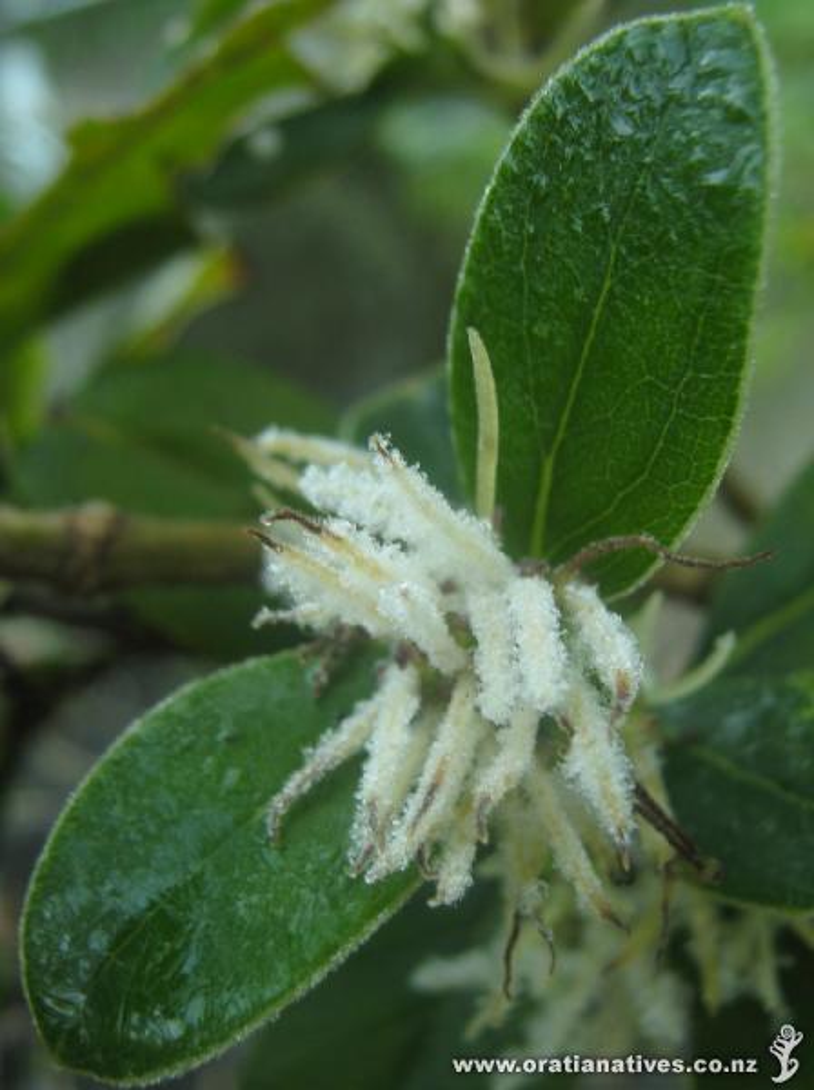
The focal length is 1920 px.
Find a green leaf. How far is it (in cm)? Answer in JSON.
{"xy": [197, 878], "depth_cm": 16.1}
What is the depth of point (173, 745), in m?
0.17
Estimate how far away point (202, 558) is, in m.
0.22
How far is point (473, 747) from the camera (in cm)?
15.5
